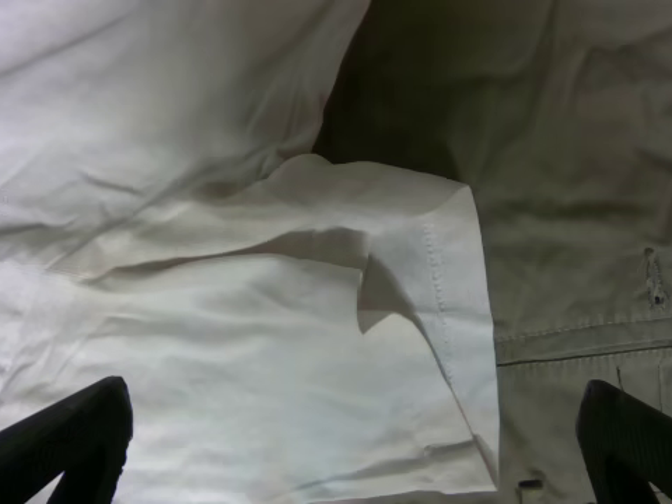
The white fabric at (275, 298) lies roughly 92 mm from the fingertips.
